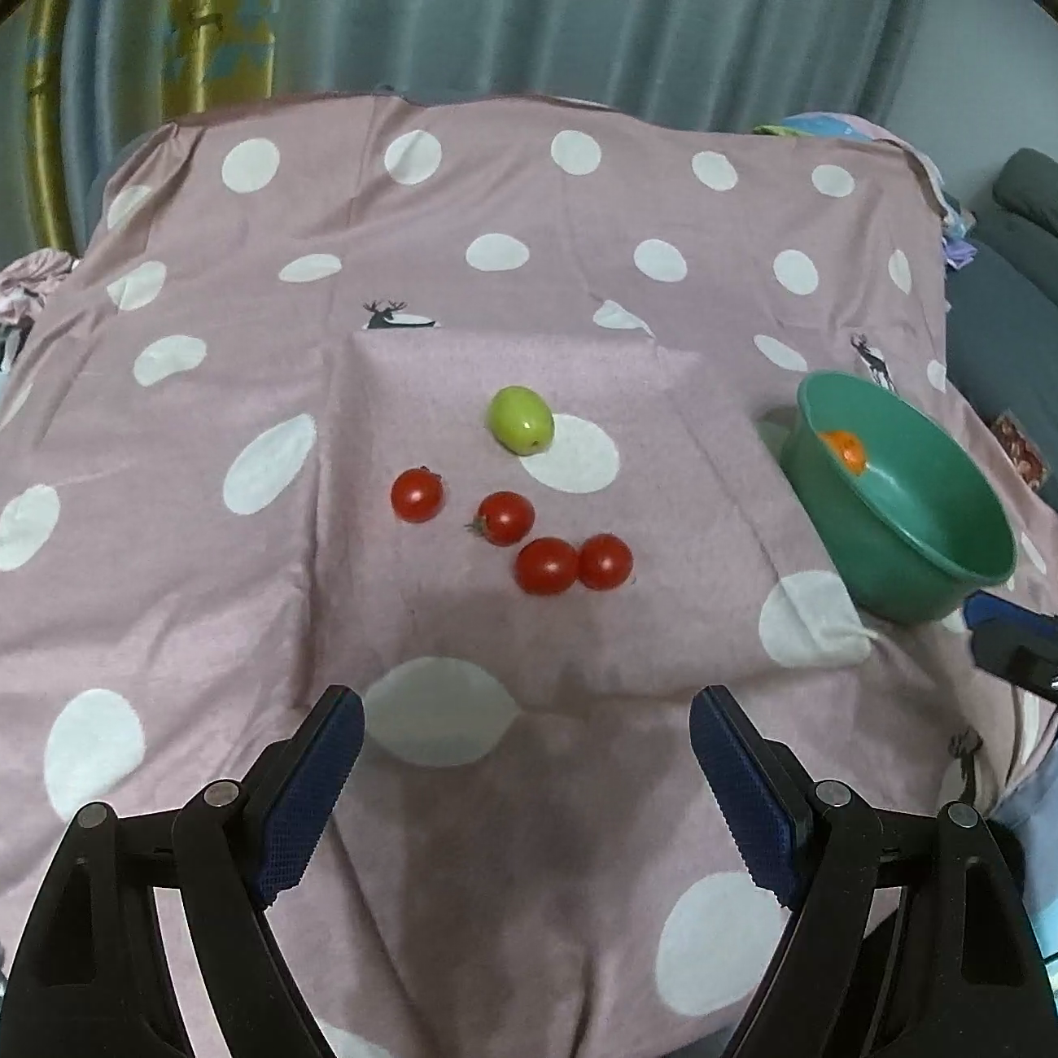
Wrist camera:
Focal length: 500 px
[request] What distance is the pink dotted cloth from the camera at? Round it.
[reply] The pink dotted cloth sits about 22 centimetres away.
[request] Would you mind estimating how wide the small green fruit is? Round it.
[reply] Close to 5 centimetres.
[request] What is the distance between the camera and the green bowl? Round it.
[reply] About 22 centimetres from the camera.
